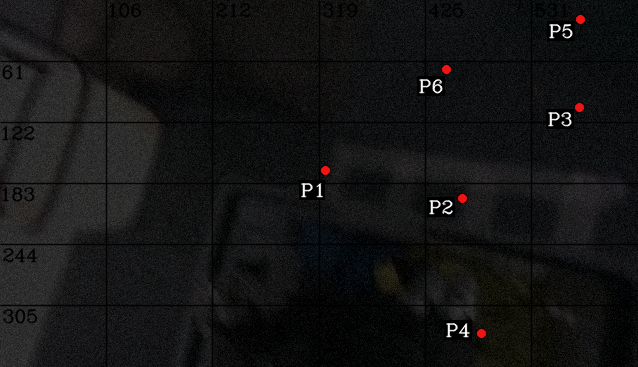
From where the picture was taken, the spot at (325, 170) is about 69.9cm away.
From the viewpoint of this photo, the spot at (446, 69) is 61.8cm away.
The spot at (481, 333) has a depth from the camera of 39.9cm.
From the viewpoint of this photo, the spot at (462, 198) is 54.7cm away.
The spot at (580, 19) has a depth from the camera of 52.4cm.
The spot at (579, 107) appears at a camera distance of 49.6cm.
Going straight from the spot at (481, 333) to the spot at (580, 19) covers 51.4cm.
